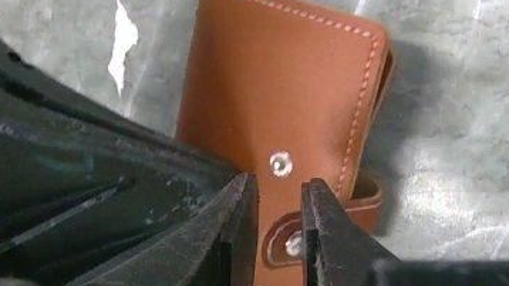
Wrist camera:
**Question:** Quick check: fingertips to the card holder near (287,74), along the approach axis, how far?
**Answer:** 3.7 cm ahead.

